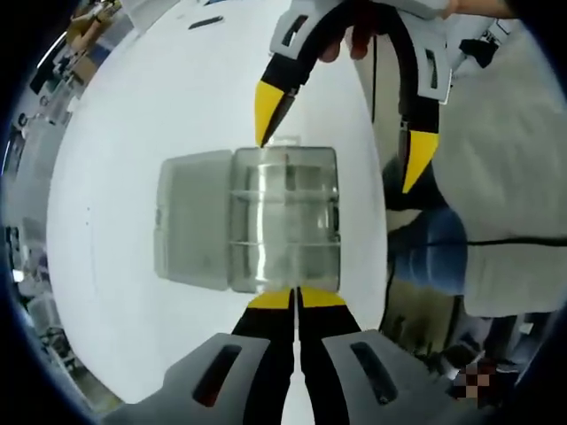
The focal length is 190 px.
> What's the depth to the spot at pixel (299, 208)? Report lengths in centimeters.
Approximately 24 cm
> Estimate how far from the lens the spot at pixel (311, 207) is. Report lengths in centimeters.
Approximately 24 cm
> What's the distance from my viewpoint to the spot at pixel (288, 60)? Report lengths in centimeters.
Approximately 9 cm
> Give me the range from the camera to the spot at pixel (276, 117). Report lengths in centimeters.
Approximately 12 cm
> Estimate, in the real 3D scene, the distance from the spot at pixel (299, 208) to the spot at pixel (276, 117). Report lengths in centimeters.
Approximately 14 cm
